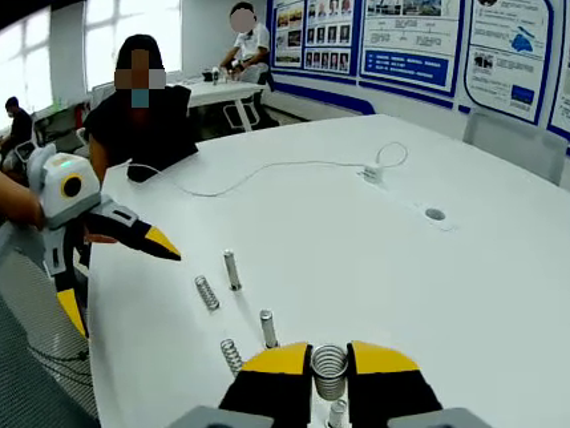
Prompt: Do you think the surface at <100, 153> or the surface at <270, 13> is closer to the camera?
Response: surface at <100, 153>

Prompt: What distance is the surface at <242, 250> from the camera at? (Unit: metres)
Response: 0.42

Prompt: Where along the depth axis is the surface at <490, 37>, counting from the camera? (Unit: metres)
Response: 1.33

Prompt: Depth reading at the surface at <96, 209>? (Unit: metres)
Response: 0.27

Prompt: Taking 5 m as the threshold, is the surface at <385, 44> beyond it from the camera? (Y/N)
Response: N

